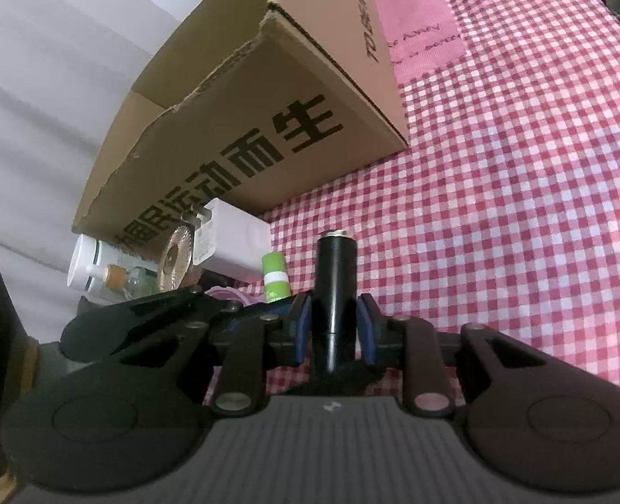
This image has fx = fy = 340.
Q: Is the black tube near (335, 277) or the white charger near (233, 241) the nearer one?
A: The black tube
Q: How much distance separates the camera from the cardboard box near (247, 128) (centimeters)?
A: 15.9 cm
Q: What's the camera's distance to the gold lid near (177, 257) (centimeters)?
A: 23.0 cm
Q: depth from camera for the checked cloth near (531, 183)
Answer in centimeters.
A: 12.0 cm
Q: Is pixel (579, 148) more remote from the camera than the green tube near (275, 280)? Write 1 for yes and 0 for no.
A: 0
